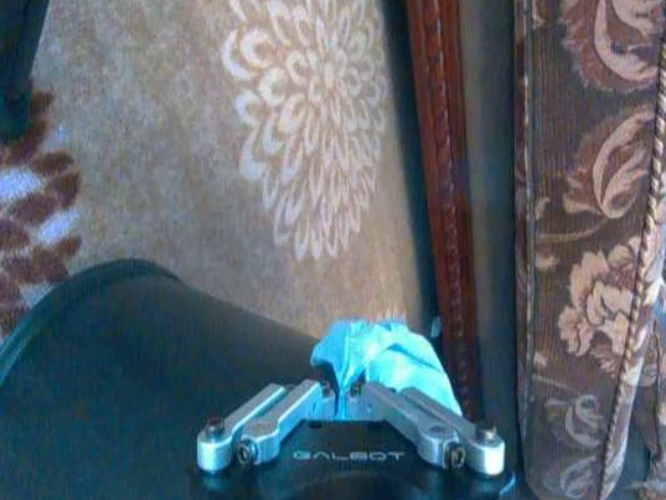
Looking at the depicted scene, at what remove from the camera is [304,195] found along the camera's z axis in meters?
0.59

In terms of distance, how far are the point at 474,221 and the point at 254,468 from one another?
0.78 metres

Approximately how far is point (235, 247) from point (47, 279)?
207 millimetres

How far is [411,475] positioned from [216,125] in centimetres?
38.6

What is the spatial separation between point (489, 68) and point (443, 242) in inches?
11.57

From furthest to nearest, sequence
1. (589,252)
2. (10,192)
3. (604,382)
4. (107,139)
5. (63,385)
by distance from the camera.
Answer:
(604,382) > (589,252) > (107,139) > (10,192) > (63,385)

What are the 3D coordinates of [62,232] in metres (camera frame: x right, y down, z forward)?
(-0.218, -0.011, 0.313)

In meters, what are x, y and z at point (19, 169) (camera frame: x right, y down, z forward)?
(-0.232, -0.045, 0.284)

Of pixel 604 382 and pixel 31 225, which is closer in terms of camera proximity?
pixel 31 225

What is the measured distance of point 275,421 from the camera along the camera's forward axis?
5.38 inches

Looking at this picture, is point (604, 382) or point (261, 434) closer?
point (261, 434)

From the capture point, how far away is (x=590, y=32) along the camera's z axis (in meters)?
0.53

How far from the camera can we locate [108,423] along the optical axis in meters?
0.22

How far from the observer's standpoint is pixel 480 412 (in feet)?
3.65

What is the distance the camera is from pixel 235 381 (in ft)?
0.73

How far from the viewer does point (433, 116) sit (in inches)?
29.46

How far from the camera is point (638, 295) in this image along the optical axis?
27.56 inches

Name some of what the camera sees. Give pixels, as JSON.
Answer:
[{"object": "pale blue film", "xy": [385, 360]}]
